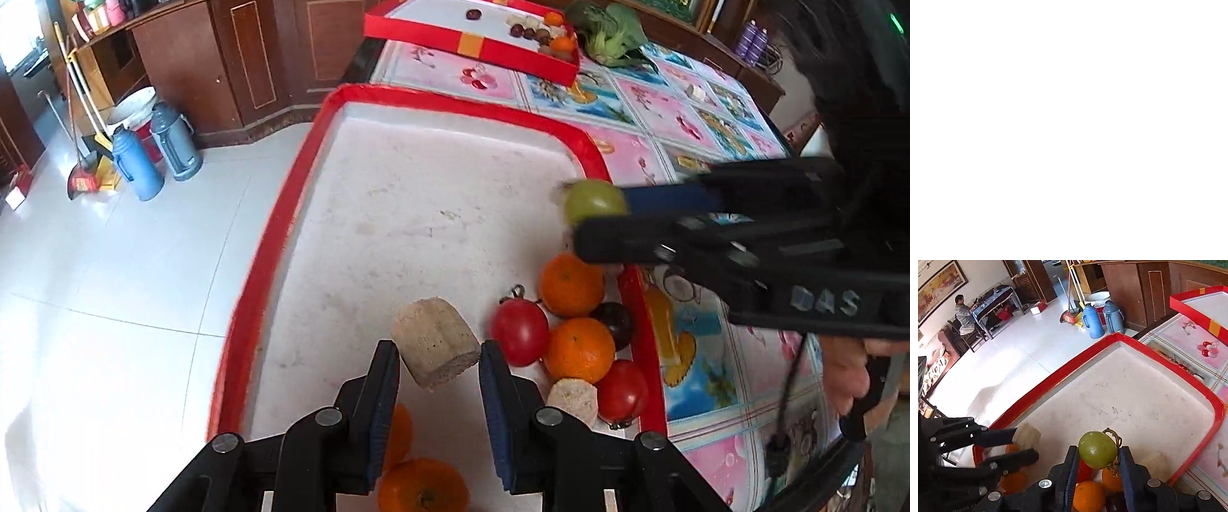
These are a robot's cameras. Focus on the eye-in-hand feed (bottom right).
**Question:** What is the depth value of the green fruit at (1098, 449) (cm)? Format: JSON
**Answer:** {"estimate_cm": 10.1}

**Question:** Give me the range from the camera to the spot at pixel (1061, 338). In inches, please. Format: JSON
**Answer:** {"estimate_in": 79.2}

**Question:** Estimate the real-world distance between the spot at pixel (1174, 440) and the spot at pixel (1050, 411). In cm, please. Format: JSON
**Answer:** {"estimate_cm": 17.1}

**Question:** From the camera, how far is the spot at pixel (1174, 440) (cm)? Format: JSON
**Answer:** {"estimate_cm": 16.2}

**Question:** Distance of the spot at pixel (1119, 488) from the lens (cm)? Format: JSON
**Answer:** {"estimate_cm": 13.4}

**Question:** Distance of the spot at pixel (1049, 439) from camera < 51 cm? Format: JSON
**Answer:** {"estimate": true}

